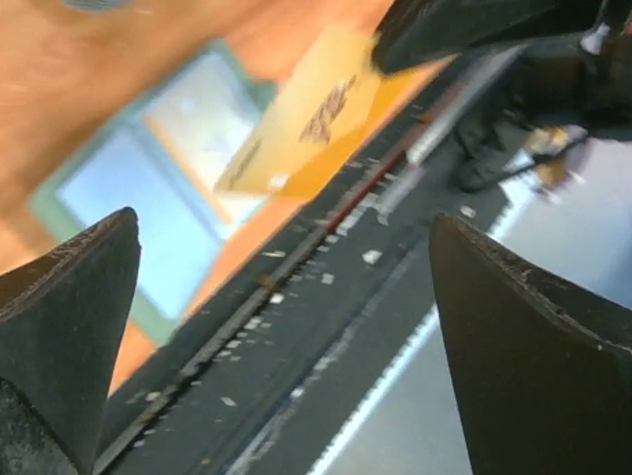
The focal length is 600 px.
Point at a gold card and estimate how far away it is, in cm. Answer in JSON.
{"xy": [337, 97], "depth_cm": 21.5}
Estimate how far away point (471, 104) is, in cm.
50.3
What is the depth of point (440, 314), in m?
0.14
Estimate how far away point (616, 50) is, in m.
0.44
